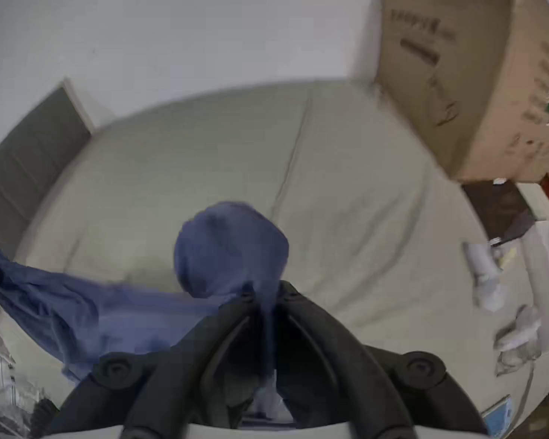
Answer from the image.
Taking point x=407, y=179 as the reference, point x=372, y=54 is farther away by 23 cm.
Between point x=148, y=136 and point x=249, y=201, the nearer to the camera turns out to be point x=249, y=201.
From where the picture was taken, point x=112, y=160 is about 59 cm away.
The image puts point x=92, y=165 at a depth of 60 cm.
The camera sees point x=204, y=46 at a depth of 61 cm.
